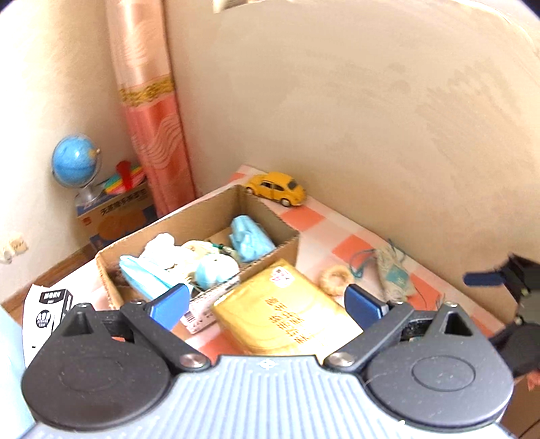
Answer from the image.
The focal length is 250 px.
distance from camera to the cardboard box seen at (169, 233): 13.0 in
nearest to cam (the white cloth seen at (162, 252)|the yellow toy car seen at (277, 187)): the white cloth
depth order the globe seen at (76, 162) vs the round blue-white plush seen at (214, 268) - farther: the globe
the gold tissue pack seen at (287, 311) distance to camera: 8.8 in
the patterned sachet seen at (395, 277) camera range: 11.3 in
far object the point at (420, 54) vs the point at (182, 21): the point at (182, 21)
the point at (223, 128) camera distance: 23.2 in
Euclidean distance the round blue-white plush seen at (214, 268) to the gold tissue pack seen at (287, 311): 3.6 in
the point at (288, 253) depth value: 11.7 in
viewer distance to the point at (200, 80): 21.9 in
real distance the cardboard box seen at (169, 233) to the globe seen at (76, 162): 28.6 in
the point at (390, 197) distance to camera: 13.1 in
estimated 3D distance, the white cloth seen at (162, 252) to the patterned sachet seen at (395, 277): 11.6 in
